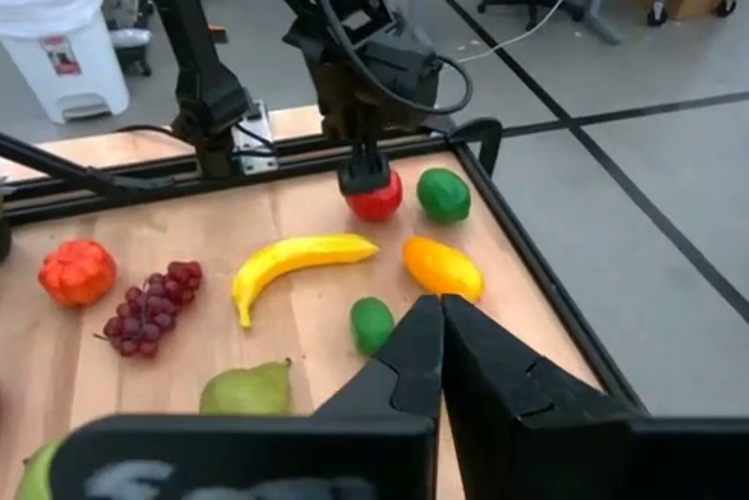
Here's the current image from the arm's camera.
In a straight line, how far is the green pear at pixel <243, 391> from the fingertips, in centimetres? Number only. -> 37.8
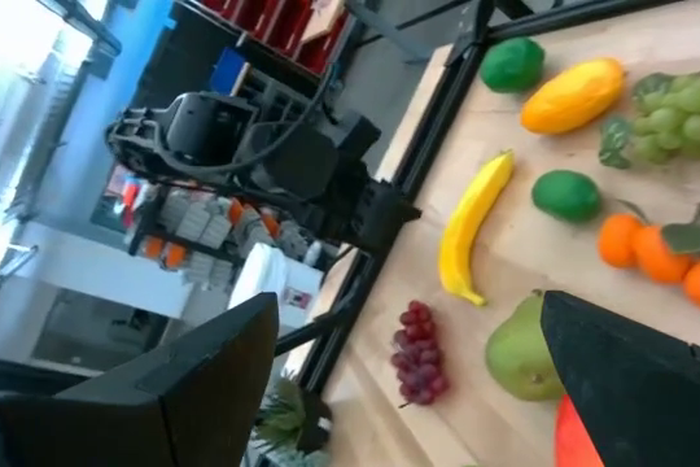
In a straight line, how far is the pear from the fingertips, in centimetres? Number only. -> 26.3
